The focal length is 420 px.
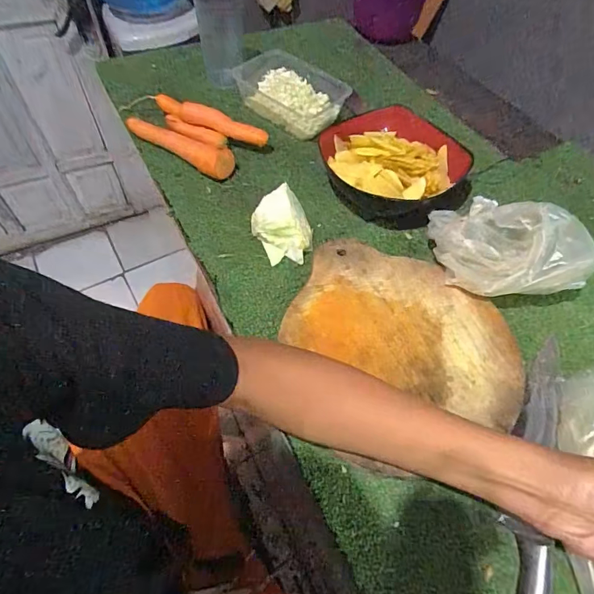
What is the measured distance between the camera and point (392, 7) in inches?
30.42

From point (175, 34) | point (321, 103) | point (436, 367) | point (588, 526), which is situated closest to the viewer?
point (588, 526)

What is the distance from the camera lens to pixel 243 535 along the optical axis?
20.15 inches

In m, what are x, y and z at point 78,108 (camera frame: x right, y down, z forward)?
(-0.726, -0.625, 1.402)

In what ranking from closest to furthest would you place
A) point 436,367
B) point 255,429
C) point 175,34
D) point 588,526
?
1. point 588,526
2. point 436,367
3. point 255,429
4. point 175,34

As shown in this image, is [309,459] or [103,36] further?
[103,36]

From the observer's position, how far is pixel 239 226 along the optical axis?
0.543 m

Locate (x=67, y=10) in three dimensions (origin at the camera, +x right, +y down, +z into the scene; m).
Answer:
(-0.662, -0.826, 1.218)

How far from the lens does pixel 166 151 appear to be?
1.997 ft

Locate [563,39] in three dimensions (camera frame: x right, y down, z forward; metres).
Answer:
(0.671, -0.649, 1.065)

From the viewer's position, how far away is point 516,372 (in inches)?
16.29

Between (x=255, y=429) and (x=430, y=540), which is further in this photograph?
(x=255, y=429)

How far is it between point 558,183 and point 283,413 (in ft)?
1.699

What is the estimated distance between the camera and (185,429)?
542 millimetres

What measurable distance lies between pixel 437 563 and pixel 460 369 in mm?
168

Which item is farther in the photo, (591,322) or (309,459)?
(591,322)

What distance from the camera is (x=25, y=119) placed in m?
1.379

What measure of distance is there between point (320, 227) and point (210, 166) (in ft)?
0.571

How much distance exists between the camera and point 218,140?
619 mm

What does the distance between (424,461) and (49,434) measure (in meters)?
0.269

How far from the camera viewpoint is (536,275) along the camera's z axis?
41.7cm

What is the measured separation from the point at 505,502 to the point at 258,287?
31.1cm

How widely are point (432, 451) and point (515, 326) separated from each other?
0.226 metres
